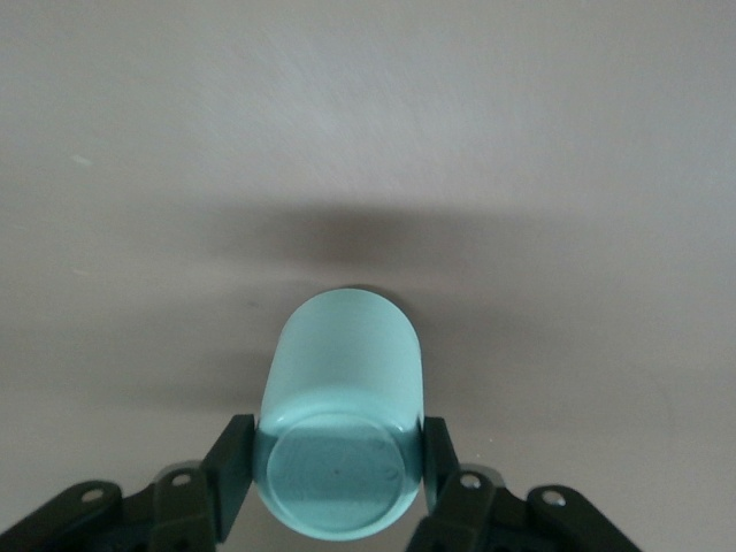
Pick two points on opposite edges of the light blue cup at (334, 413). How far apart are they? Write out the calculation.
True size ≈ 5.2 cm
Opposite edges: (261, 412), (422, 416)
Apparent size = √((422 - 261)² + (416 - 412)²) = 161 px
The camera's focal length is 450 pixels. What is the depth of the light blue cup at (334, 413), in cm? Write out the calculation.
Depth = focal length × true size / apparent size = 450 × 5.2 / 161 = 14.5 cm
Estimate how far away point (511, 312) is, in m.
0.245
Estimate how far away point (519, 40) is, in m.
0.213
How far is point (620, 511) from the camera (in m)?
0.276
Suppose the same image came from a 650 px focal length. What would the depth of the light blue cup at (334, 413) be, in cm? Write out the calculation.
Depth = focal length × true size / apparent size = 650 × 5.2 / 161 = 21.0 cm
